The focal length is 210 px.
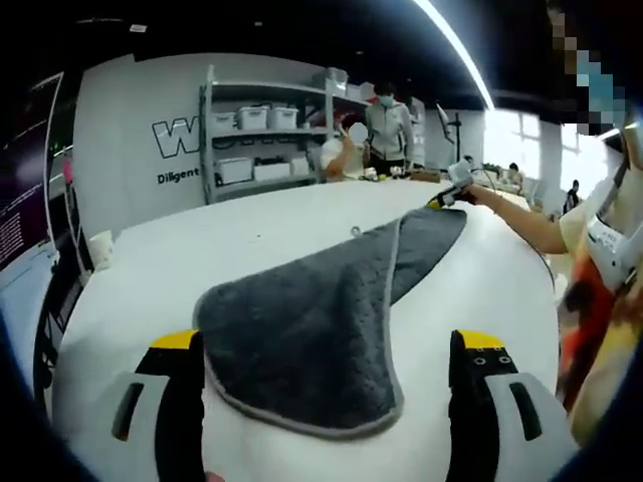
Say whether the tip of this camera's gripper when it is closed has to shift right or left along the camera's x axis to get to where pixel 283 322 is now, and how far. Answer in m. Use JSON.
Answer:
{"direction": "left", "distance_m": 0.042}

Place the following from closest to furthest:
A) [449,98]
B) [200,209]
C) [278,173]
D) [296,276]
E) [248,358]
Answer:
[248,358] < [296,276] < [200,209] < [278,173] < [449,98]

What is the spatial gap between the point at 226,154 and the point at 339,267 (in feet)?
8.512

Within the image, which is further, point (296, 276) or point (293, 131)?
point (293, 131)

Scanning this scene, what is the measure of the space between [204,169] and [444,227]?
253.7 cm

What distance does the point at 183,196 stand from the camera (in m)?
2.083

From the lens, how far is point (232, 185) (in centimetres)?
203.0

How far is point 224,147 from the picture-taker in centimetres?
224.6

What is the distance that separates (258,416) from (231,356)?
67 mm

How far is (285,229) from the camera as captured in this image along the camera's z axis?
1.690ft

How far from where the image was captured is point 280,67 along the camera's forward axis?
7.424ft

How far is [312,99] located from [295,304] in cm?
316.4

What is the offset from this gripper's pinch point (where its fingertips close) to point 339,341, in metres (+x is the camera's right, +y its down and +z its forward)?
(0.014, 0.038, 0.047)

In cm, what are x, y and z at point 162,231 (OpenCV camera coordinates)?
(-55.9, -3.2, 57.1)

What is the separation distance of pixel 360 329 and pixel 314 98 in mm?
3144

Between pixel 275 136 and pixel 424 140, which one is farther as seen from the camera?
pixel 424 140

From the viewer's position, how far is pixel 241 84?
161.4 centimetres

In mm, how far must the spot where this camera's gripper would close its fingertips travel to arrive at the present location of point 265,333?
101

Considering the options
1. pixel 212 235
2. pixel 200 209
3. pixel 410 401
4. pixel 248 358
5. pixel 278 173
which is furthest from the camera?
pixel 278 173

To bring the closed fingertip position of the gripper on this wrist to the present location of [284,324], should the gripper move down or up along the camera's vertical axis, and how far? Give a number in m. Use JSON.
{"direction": "down", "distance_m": 0.037}

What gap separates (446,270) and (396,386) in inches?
9.20

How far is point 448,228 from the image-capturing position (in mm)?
477

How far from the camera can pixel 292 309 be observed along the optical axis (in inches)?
9.15

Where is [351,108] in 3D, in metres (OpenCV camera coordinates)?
(0.420, -2.190, 3.032)

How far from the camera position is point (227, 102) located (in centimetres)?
200.4

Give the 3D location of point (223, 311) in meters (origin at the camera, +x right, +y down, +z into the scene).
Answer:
(-0.123, 0.085, 0.225)

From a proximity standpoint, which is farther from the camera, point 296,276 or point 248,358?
point 296,276
